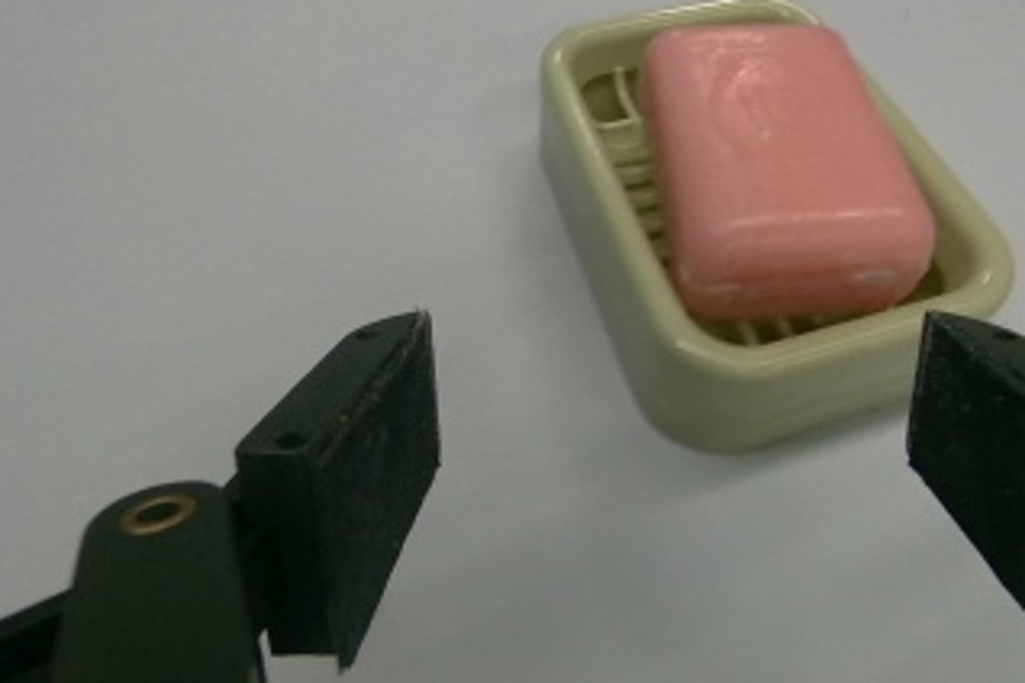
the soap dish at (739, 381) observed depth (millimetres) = 138
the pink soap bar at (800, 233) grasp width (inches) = 2.0
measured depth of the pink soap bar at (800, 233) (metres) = 0.142
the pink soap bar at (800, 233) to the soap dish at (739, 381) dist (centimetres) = 3.3
